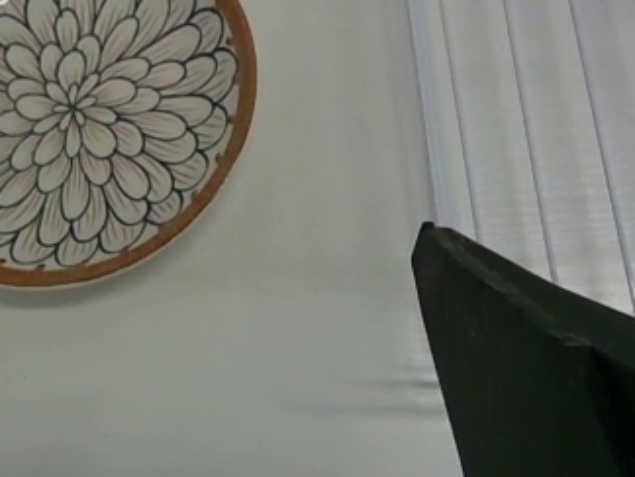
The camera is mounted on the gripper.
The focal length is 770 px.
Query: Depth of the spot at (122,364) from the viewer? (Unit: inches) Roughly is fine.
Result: about 14 inches
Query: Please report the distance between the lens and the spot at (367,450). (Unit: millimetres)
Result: about 353 millimetres
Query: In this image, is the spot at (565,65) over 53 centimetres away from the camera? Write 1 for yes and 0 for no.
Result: 0
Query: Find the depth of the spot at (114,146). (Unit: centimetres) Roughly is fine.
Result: about 39 centimetres
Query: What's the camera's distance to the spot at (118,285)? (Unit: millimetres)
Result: about 375 millimetres
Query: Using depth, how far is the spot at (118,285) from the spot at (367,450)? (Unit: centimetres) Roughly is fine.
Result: about 14 centimetres
